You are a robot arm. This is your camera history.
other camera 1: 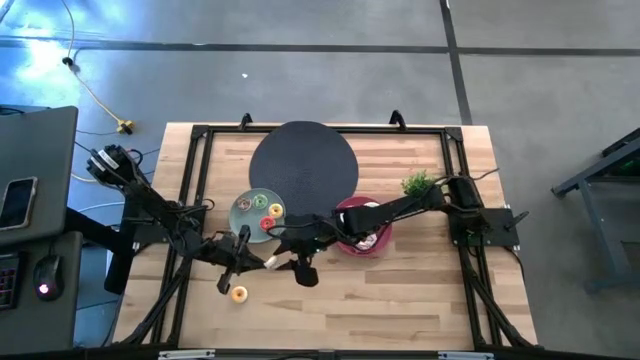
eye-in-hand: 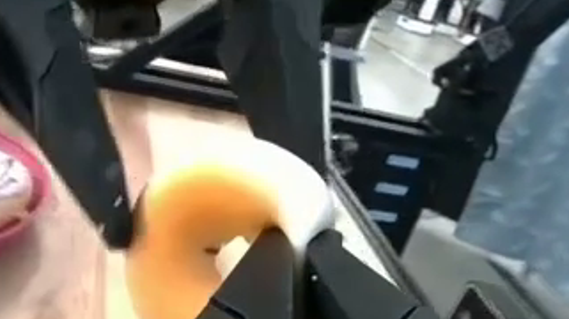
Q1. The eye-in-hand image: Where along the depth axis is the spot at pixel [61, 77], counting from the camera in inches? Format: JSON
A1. {"value_in": 4.6}

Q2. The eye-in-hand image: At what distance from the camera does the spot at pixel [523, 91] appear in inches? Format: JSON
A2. {"value_in": 97.4}

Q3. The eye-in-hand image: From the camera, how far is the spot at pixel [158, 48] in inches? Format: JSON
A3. {"value_in": 27.1}

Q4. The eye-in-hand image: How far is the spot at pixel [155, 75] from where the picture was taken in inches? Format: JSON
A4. {"value_in": 28.2}

